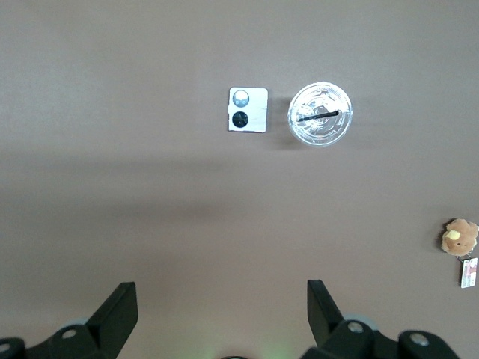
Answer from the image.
Input: What depth would a depth sensor at the camera report for the phone located at (247, 110) (inches)?
Output: 22.5 inches
Input: Determine whether the phone located at (247, 110) is narrower than 8 inches. Return a boolean.
Output: true
